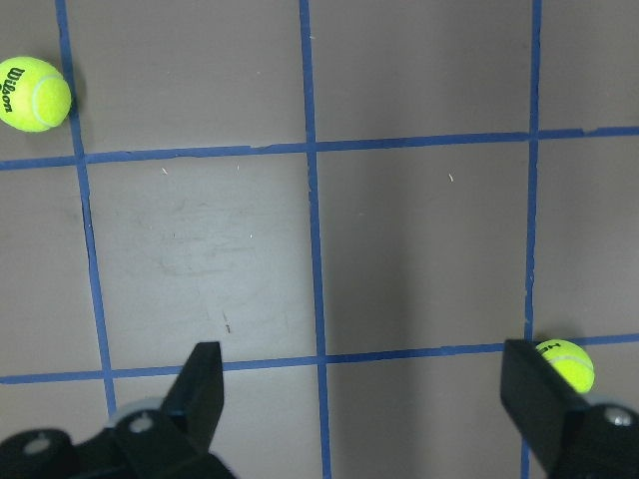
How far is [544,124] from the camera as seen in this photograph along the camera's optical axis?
19.66 inches

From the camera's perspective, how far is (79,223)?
491mm

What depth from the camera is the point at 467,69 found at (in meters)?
0.486

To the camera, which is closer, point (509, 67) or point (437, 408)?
point (509, 67)

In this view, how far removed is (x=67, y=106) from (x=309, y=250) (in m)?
0.277

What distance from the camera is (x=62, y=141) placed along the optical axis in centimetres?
47.7

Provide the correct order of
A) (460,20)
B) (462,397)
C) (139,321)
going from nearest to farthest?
(460,20) → (139,321) → (462,397)

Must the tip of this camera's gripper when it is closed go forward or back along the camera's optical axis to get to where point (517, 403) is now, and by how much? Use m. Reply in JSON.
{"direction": "back", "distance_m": 0.028}

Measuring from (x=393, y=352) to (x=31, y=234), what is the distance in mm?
412

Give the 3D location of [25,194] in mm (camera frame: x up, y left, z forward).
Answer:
(46, 314, 483)

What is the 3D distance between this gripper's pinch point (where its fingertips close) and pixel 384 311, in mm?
371

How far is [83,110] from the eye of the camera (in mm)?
473

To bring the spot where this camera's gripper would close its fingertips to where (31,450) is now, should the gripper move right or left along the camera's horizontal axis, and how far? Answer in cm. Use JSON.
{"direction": "left", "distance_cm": 6.9}

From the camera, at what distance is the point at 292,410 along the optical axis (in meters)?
0.537

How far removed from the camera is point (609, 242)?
52.4 cm

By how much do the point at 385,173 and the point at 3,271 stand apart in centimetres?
42.1

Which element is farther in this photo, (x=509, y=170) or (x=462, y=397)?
(x=462, y=397)

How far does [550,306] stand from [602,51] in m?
0.281

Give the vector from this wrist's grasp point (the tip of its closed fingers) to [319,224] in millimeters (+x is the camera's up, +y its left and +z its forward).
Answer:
(54, 20, 345)

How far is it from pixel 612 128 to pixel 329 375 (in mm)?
413

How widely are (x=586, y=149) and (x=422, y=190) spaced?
0.604 ft

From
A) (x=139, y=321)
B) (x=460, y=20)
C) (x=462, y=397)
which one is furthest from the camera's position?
(x=462, y=397)

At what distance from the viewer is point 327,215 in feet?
1.650

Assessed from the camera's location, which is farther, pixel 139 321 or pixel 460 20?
pixel 139 321

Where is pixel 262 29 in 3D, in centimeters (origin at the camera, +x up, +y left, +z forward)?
(21.0, 6.6, 46.9)

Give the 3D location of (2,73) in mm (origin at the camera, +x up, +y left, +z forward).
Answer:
(145, 286, 408)

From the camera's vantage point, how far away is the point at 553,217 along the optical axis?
51.6cm
